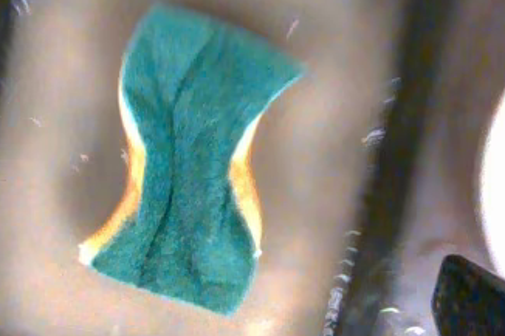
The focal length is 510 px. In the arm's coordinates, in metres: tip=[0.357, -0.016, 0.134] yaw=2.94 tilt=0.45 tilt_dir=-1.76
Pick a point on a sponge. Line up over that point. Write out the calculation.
Sponge: pixel (191, 163)
Spot straight below the gripper: (194, 193)
Offset right in the image ≈ -0.001 m
Offset up in the image ≈ 0.011 m
Image right, in the arm's axes = (cos(yaw), sin(yaw)) = (cos(2.94), sin(2.94)) = (-0.980, 0.200)
Image up, in the arm's axes = (-sin(yaw), cos(yaw)) = (-0.200, -0.980)
Move = offset right × image right + offset up × image up = -0.001 × (-0.980, 0.200) + 0.011 × (-0.200, -0.980) = (-0.001, -0.011) m
Goal = tip + move = (0.357, -0.016) + (-0.001, -0.011) = (0.356, -0.027) m
Length of the move = √((-0.001)² + (-0.011)²) = 0.011 m
Lined up to begin with (within 0.02 m)? 0.011 < 0.02, so yes
